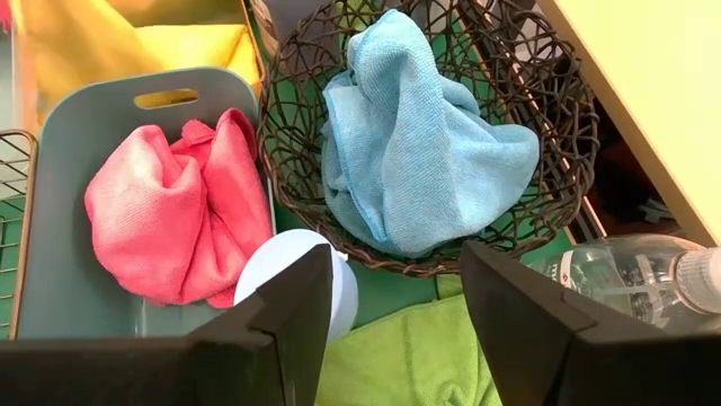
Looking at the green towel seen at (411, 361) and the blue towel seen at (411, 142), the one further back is the green towel.
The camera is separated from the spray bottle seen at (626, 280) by 24 cm.
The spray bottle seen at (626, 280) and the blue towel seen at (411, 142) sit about 17 cm from each other.
